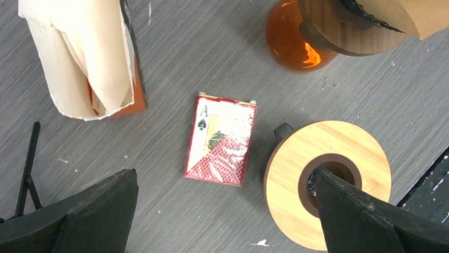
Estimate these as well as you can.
the tan paper coffee filter @ (433, 7)/the red playing-card pack farther from lens - the red playing-card pack
the red playing-card pack measured length - 9.1 cm
the red playing-card pack width (real) - 6.3 cm
line length the tan paper coffee filter @ (433, 7) to the red playing-card pack @ (225, 115) - 21.9 cm
